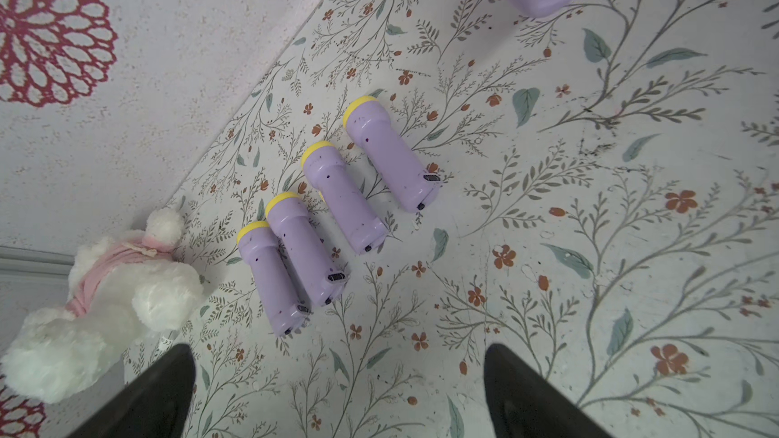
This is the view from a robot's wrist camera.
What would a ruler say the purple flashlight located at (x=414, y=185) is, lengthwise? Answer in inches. 4.9in end to end.
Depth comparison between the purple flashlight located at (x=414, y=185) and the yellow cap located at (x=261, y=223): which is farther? The yellow cap sits farther back.
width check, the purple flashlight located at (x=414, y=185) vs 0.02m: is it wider yes
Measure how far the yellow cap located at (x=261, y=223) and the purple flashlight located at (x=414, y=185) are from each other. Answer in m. It's about 0.192m.
